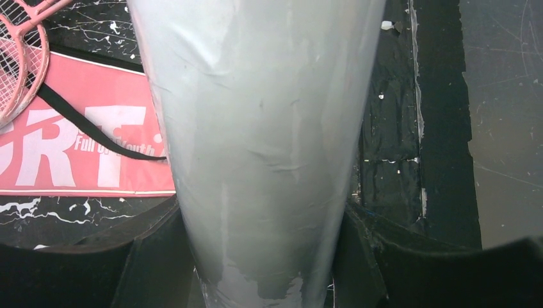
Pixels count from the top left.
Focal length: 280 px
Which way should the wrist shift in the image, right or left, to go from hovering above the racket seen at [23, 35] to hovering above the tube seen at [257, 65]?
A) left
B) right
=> B) right
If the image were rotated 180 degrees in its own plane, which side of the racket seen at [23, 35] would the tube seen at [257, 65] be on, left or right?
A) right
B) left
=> B) left
